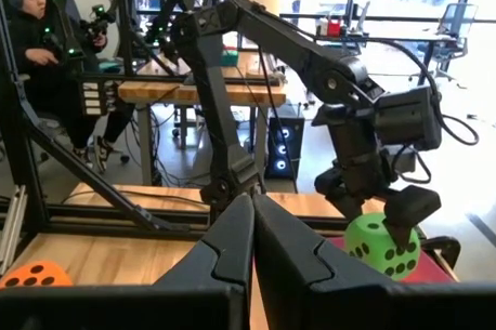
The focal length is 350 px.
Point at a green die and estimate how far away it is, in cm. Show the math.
Position in the image: (370, 247)
Opposite edges: (350, 224), (417, 262)
Apparent span = √((417 - 350)² + (262 - 224)²) = 77 px
True span ≈ 10.2 cm
Depth = focal length × true span / apparent span = 350 × 10.2 / 77 = 46.4 cm
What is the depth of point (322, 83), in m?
0.450
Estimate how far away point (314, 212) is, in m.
0.762
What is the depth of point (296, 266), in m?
0.065
